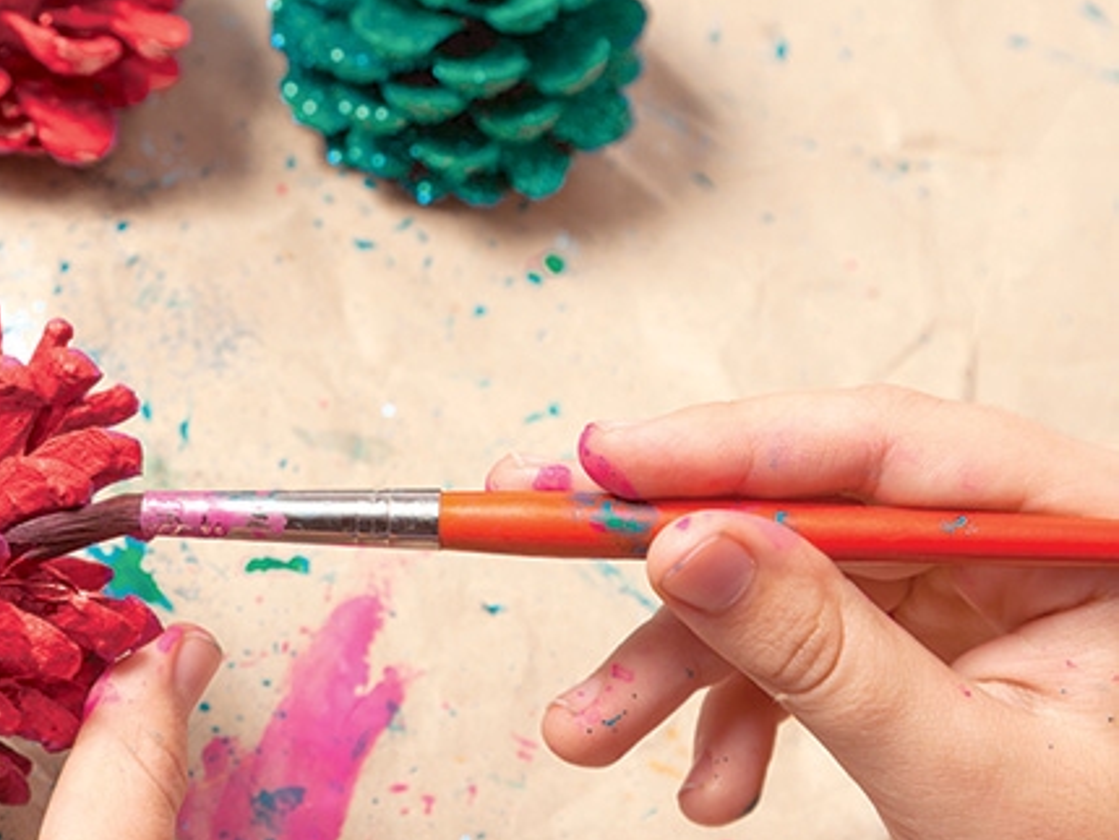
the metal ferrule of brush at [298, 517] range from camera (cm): 29.1
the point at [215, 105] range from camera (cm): 41.0
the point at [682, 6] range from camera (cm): 44.3
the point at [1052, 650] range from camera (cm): 30.8
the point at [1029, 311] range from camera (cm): 41.0
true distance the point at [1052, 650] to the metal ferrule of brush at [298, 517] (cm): 9.7
